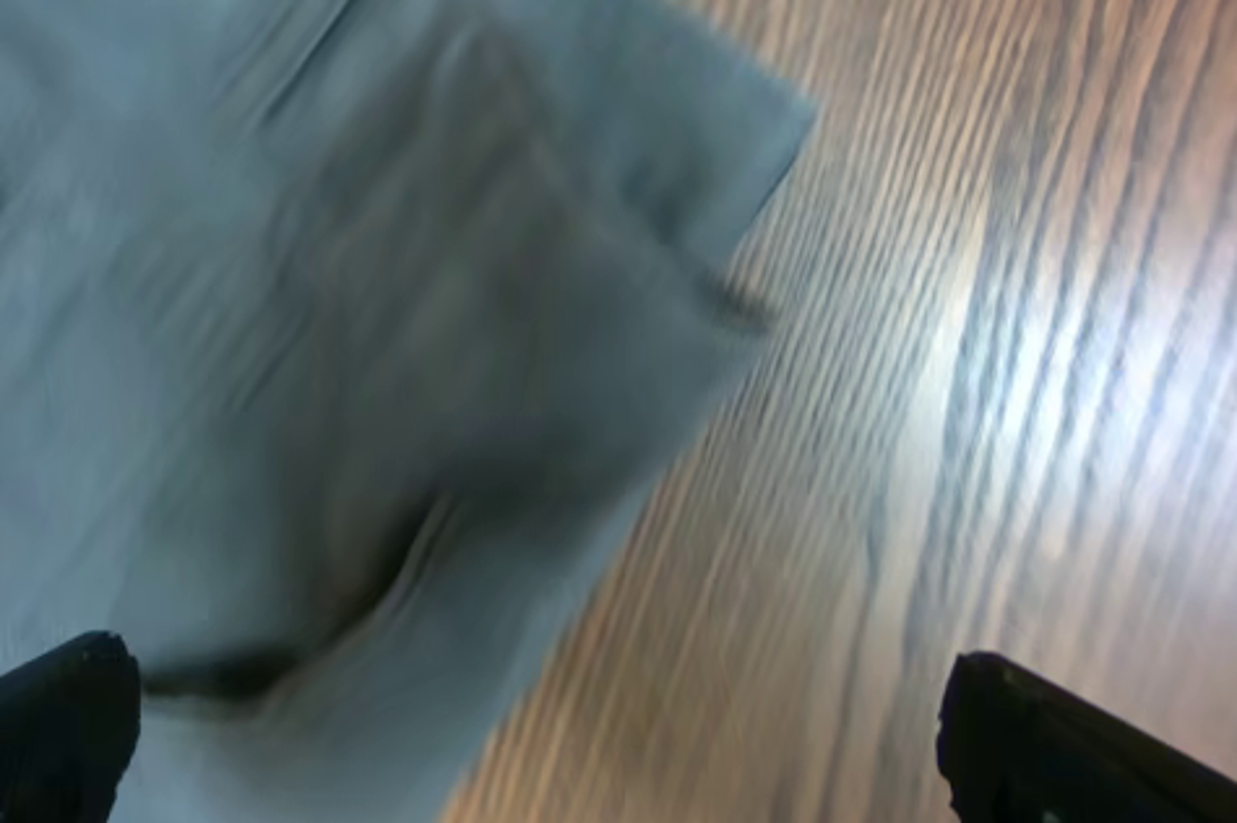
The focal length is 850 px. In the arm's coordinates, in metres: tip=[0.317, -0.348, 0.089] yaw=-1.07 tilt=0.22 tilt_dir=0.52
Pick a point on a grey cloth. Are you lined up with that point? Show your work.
Grey cloth: at (233, 207)
Where the gripper would land: (542, 437)
Gap right in the picture ≈ -0.065 m
Gap up in the picture ≈ 0.049 m
Picture right, in the arm's axes = (cos(yaw), sin(yaw)) = (cos(-1.07), sin(-1.07)) = (0.480, -0.877)
Picture up, in the arm's axes = (-sin(yaw), cos(yaw)) = (0.877, 0.480)
Move = gap right × picture right + gap up × picture up = -0.065 × (0.480, -0.877) + 0.049 × (0.877, 0.480) = (0.012, 0.081) m
New position = tip + move = (0.317, -0.348) + (0.012, 0.081) = (0.329, -0.267) m
Distance to move = √(0.012² + 0.081²) = 0.082 m
Lined up (within 0.02 m)? 0.082 ≥ 0.02, so no
